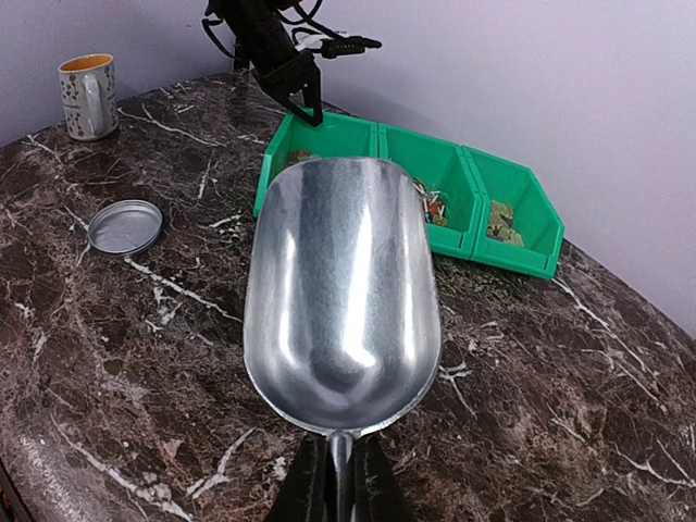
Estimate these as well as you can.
the spot at (x=467, y=402) distance from viewpoint	30.1 cm
deeper object, the spot at (x=634, y=432) vs the spot at (x=560, y=252)	The spot at (x=560, y=252)
closer: the spot at (x=124, y=245) or the spot at (x=326, y=212)	The spot at (x=326, y=212)
lens-to-spot at (x=516, y=103) distance	51.6 cm
estimated depth of the spot at (x=234, y=215)	41.1 cm
Distance (the spot at (x=560, y=252), the spot at (x=516, y=103))	24.7 cm
the spot at (x=326, y=212) distance from the spot at (x=234, y=215)	30.6 cm
true distance the spot at (x=467, y=402) to the spot at (x=124, y=245)	36.7 cm
